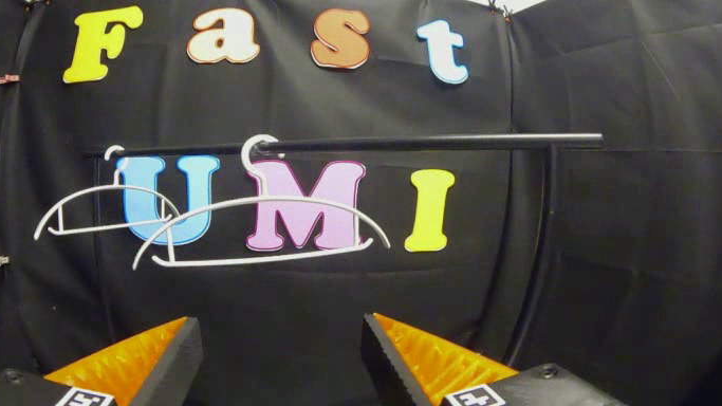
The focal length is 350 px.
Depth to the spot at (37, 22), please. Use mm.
about 616 mm
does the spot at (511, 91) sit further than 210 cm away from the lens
no
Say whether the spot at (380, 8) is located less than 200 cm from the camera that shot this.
yes
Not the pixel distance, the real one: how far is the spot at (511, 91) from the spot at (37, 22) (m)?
about 1.846 m
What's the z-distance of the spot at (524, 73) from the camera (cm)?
about 116.7 cm
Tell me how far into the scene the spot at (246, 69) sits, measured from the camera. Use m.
about 0.903 m
